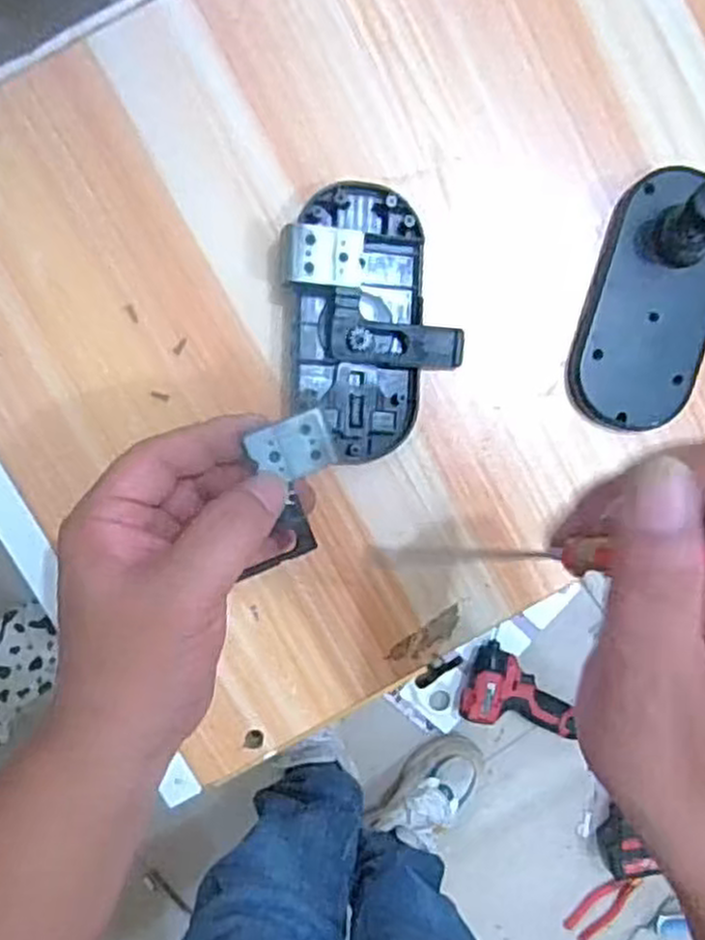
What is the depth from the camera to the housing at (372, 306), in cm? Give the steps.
Opposite edges: (364, 182), (381, 459)
Actual size across the line of sight ≈ 13.4 cm
Size in pixels = √((381 - 364)² + (459 - 182)²) = 278 px
Focal length ≈ 780 px
Distance from the camera = focal length · actual size / size in pixels = 780 · 13.4 / 278 = 37.6 cm
